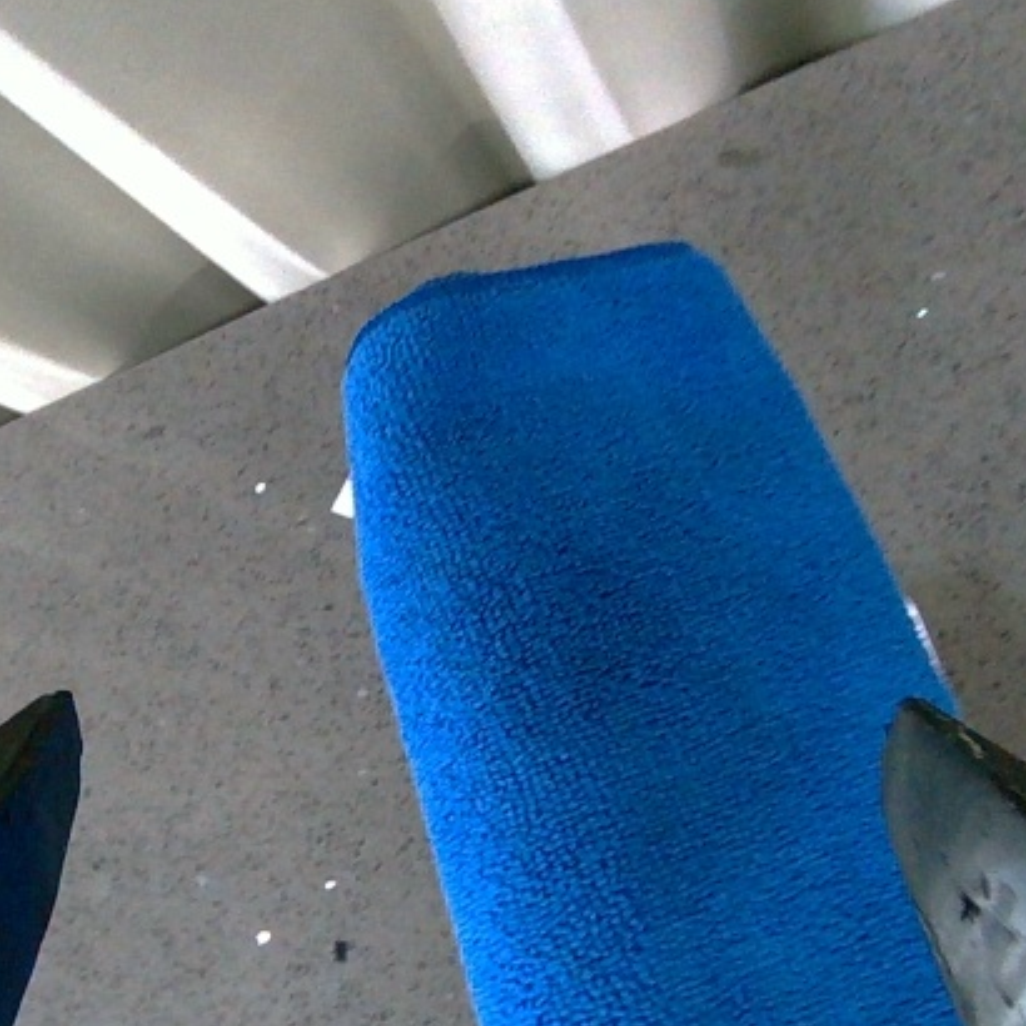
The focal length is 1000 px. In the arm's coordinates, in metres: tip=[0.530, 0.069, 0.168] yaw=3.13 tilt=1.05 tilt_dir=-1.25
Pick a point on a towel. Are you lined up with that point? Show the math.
Towel: pixel (631, 689)
Spot straight below the gripper: (681, 847)
Error right in the picture ≈ -0.005 m
Error up in the picture ≈ 0.029 m
Picture right, in the arm's axes = (cos(yaw), sin(yaw)) = (cos(3.13), sin(3.13)) = (-1.000, 0.012)
Picture up, in the arm's axes = (-sin(yaw), cos(yaw)) = (-0.012, -1.000)
Move = error right × picture right + error up × picture up = -0.005 × (-1.000, 0.012) + 0.029 × (-0.012, -1.000) = (0.005, -0.029) m
New position = tip + move = (0.530, 0.069) + (0.005, -0.029) = (0.535, 0.040) m
Length of the move = √(0.005² + (-0.029)²) = 0.029 m
Lined up (within 0.02 m)? 0.029 ≥ 0.02, so no
